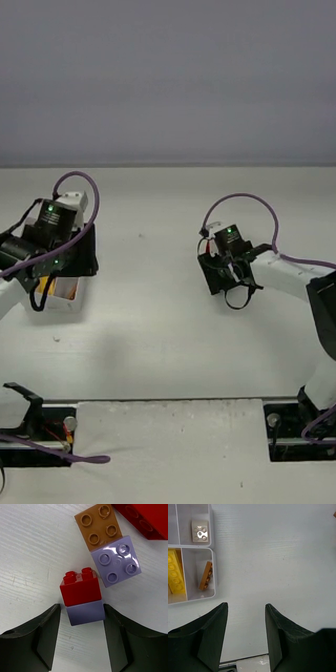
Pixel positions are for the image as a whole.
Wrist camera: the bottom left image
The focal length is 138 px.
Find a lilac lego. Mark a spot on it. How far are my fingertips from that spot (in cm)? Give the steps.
Where the fingertips would meet: pixel (81, 606), depth ≈ 14.9 cm
Lilac lego: pixel (86, 612), depth ≈ 11.8 cm
Forward = object depth − fingertip depth = 11.8 − 14.9 = -3.1 cm
Right of the fingertips ≈ 0.4 cm
Down from the fingertips ≈ 0.1 cm
Straight-line distance = √(forward² + right² + down²) = √((-3.1)² + 0.4² + 0.1²) = 3.1 cm
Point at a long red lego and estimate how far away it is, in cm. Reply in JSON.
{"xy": [150, 518], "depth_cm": 9.4}
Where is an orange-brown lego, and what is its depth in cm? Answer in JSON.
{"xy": [98, 525], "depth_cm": 11.5}
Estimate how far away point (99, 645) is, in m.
0.168
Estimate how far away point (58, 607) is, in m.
0.143
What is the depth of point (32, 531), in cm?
12.7
